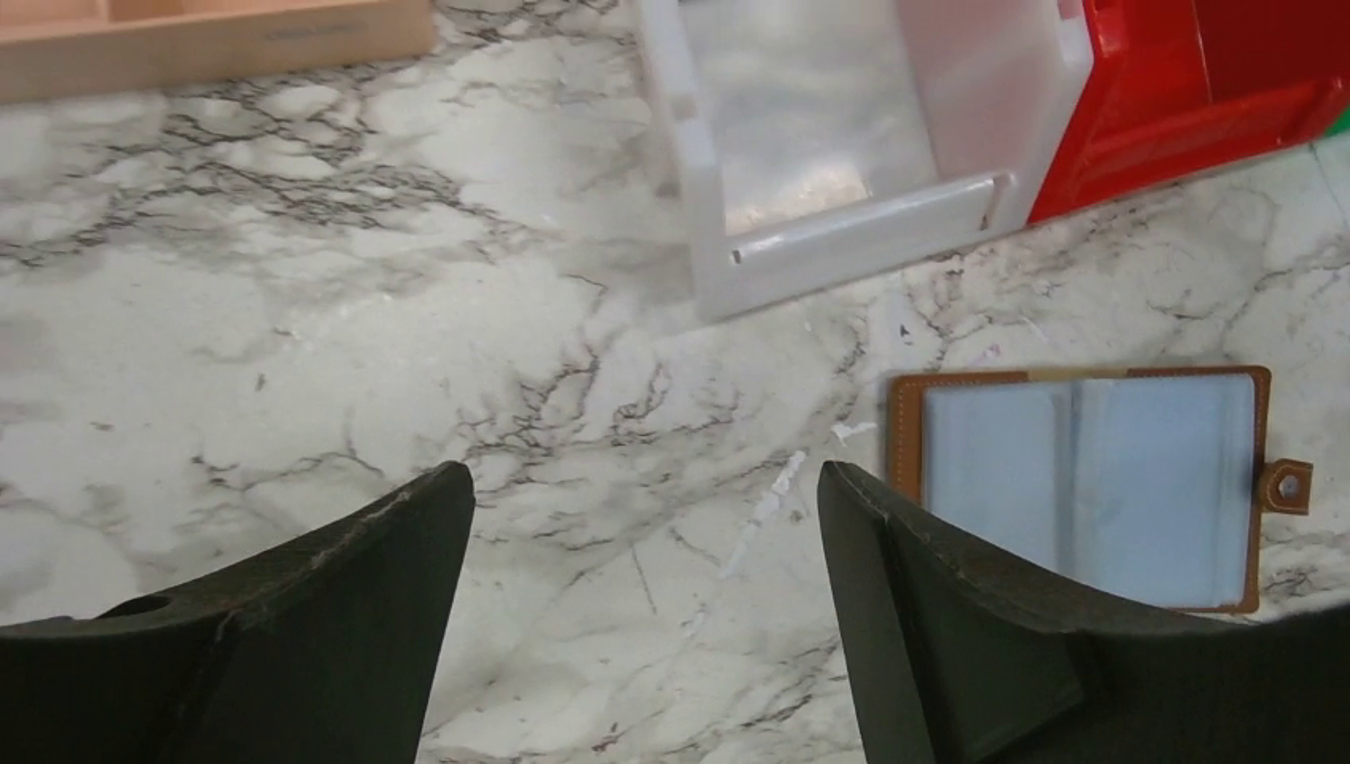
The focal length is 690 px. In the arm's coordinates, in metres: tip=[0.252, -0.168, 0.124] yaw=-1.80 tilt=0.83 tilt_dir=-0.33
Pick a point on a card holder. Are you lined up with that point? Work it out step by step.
Card holder: pixel (1099, 468)
Going straight down, the gripper lands at: (626, 426)
Error right in the picture ≈ 0.188 m
Error up in the picture ≈ -0.018 m
Picture right, in the arm's axes = (cos(yaw), sin(yaw)) = (cos(-1.80), sin(-1.80)) = (-0.227, -0.974)
Picture up, in the arm's axes = (-sin(yaw), cos(yaw)) = (0.974, -0.227)
Move = error right * picture right + error up * picture up = 0.188 * (-0.227, -0.974) + (-0.018) * (0.974, -0.227) = (-0.060, -0.179) m
New position = tip + move = (0.252, -0.168) + (-0.060, -0.179) = (0.192, -0.347) m
Distance to move = sqrt((-0.060)^2 + (-0.179)^2) = 0.189 m
Lined up (within 0.02 m)? 0.189 >= 0.02, so no
